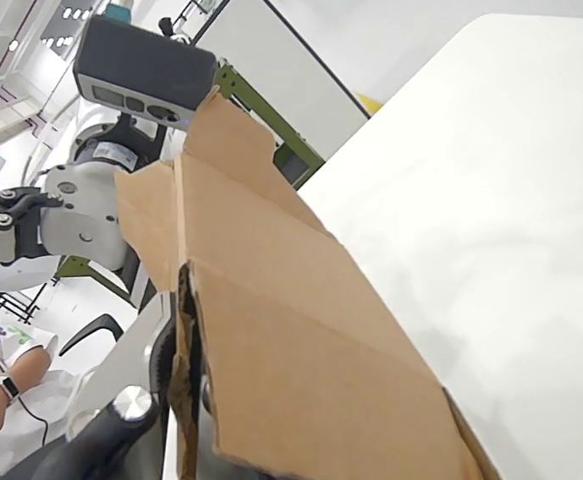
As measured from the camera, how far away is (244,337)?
0.263 ft

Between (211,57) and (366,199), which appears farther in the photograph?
(366,199)

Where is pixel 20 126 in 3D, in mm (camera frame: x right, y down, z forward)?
(-3612, -1599, 4982)

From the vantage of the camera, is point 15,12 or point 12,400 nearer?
point 12,400

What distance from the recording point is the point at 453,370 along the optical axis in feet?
0.917

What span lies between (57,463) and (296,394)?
0.152 feet

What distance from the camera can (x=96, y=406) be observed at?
0.252 feet

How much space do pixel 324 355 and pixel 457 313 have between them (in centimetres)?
24.3

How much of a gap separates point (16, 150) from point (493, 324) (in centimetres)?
610.0

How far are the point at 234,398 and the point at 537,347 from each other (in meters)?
0.241

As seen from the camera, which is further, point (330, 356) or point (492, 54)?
point (492, 54)

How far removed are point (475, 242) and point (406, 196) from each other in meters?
0.110

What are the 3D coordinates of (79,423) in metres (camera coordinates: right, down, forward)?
(-0.042, 0.037, 0.072)

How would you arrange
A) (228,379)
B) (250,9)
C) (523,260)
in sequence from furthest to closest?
(250,9) > (523,260) > (228,379)

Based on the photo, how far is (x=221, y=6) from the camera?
141.7 centimetres

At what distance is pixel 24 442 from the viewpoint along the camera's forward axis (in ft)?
2.131

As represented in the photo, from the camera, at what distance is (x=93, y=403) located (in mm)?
78

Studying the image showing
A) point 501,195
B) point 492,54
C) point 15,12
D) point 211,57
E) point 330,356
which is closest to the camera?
point 330,356

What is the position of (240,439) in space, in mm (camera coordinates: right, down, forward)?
(-8, 33, 64)

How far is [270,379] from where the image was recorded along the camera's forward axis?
0.251 feet

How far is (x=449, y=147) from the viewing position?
0.427 m

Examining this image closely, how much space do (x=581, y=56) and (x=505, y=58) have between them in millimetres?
85

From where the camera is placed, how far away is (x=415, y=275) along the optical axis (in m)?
0.357
